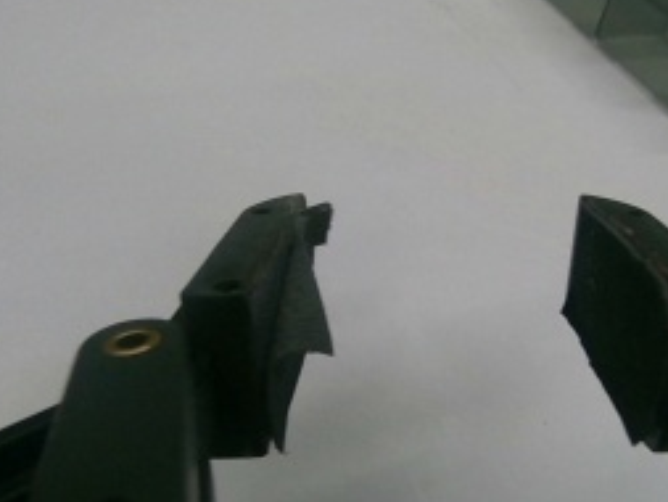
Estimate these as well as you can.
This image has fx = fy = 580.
The estimated depth of pixel (611, 143) from the camera is 0.222 m.
The distance from the camera to pixel (384, 191) is 0.195 m.
The z-distance from the camera to pixel (302, 104) is 0.225 m.
The camera is separated from pixel (233, 431) by 0.085 m.
From the lens, pixel (513, 96) is about 0.239 m away.
The actual distance between pixel (611, 143) and pixel (513, 96) is close to 0.046 m.
Looking through the camera, pixel (413, 278) is about 0.170 m away.
